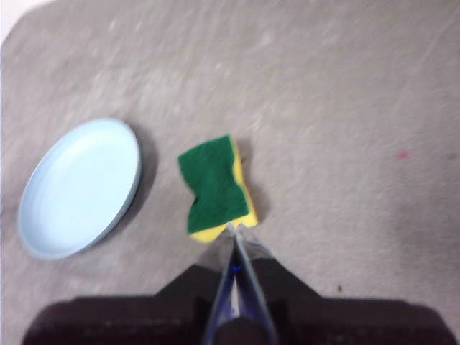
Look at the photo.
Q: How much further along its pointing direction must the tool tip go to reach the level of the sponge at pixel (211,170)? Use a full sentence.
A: The axial distance from the jaws to the sponge at pixel (211,170) is 21.0 cm.
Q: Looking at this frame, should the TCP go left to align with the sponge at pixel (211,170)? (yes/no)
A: yes
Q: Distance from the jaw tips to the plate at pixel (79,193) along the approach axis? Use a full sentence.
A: Along where the gripper points, the separation between its tips and the plate at pixel (79,193) is 30.5 cm.
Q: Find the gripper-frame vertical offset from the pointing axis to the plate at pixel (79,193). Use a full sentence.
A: The up/down move of the end effector in its own frame that lines it up with the plate at pixel (79,193) is 12.0 cm down.
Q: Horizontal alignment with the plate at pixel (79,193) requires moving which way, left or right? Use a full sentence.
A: In this image, the plate at pixel (79,193) sits on the gripper's left.
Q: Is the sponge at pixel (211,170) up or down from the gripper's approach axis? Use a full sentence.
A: To aim directly at the sponge at pixel (211,170), the end effector must shift, in its own frame, down.
